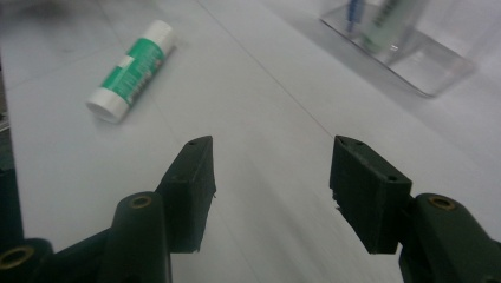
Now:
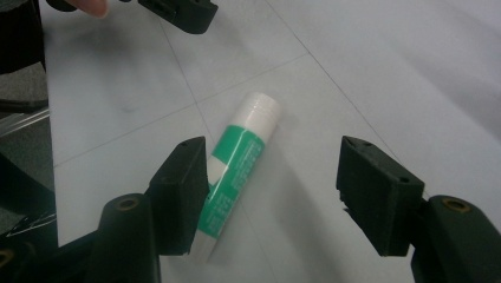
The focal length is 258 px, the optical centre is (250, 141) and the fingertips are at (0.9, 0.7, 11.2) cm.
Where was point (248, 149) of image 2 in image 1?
[149, 50]
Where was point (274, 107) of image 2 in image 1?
[171, 31]
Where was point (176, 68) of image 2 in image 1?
[106, 24]
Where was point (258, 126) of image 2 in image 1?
[158, 39]
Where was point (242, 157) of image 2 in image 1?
[145, 54]
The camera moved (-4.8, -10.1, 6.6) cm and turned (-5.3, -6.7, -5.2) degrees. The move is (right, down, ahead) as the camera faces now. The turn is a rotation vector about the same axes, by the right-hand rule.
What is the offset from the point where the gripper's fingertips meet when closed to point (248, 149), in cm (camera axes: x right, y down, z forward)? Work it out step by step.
In image 1: (149, 50)
Lens distortion: small
With the camera's turn undone = (149, 50) rotated by (5.3, 6.7, 5.2) degrees = (189, 19)
Parallax in y = 19 - 149 = -130 px
Pixels from centre = 19 - 141 = -122 px
Depth = (focal length * move down - pixels from centre * move ahead) / parallax = (258 * (-10.1) - (-122) * 6.6) / (-130) = (-2605.8 - (-805.2)) / (-130) = -1800.6 / (-130) = 13.9 cm
Right of the camera = (x - centre x) * depth / focal length = (248 - 250) * 13.9 / 258 = -0.1 cm
Down from the camera = (y - centre y) * depth / focal length = (149 - 141) * 13.9 / 258 = 0.4 cm
From the fingertips = (right, down, depth) - fingertips = (-0.1, 0.4, 13.9) - (0.9, 0.7, 11.2) = (-1.0, -0.3, 2.7) cm
Between the fingers? no
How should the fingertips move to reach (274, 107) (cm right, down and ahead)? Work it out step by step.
In image 1: (171, 31)
Lens distortion: small
With the camera's turn undone = (171, 31) rotated by (5.3, 6.7, 5.2) degrees = (212, -1)
Parallax in y = -1 - 107 = -108 px
Pixels from centre = -1 - 141 = -142 px
Depth = (focal length * move down - pixels from centre * move ahead) / parallax = (258 * (-10.1) - (-142) * 6.6) / (-108) = (-2605.8 - (-937.2)) / (-108) = -1668.6 / (-108) = 15.4 cm
Right of the camera = (x - centre x) * depth / focal length = (274 - 250) * 15.4 / 258 = 1.4 cm
Down from the camera = (y - centre y) * depth / focal length = (107 - 141) * 15.4 / 258 = -2.0 cm
From the fingertips = (right, down, depth) - fingertips = (1.4, -2.0, 15.4) - (0.9, 0.7, 11.2) = (0.5, -2.7, 4.2) cm
Between the fingers? no
